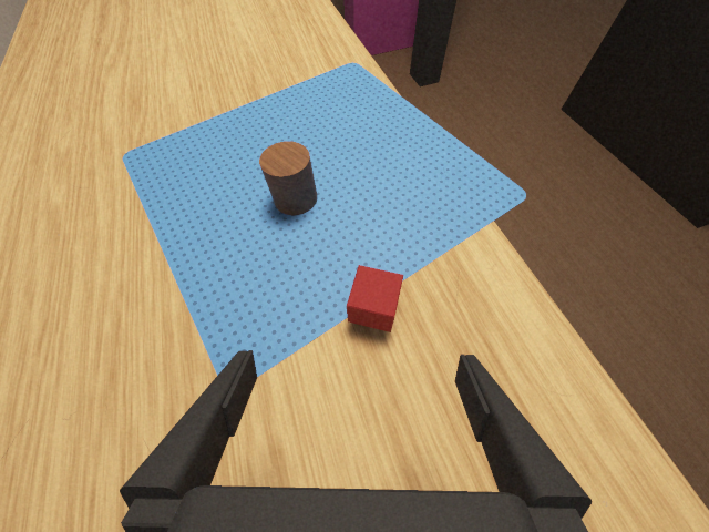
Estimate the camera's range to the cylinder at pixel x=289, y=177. 25.7 centimeters
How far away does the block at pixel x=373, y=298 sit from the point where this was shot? 21.6 centimeters
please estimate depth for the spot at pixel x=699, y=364 79.2 centimeters
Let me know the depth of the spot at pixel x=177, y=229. 29.4 centimeters
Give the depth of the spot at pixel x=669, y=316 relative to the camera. 85.7 centimeters
